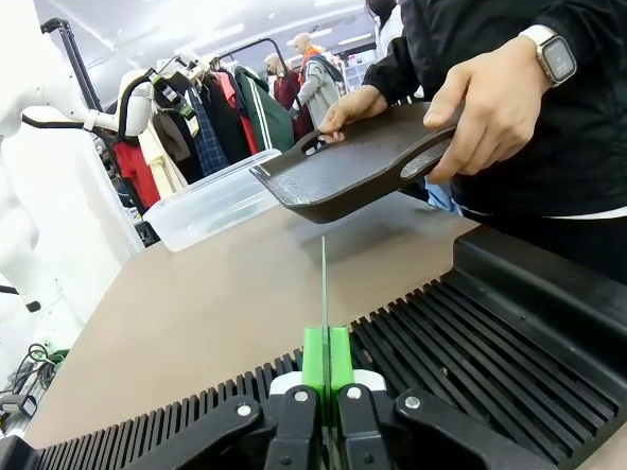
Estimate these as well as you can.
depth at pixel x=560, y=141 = 0.364 m
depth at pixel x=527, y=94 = 0.285 m
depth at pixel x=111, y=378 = 0.383 m
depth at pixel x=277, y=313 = 0.384 m
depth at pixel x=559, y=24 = 0.277 m
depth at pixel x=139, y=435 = 0.238 m
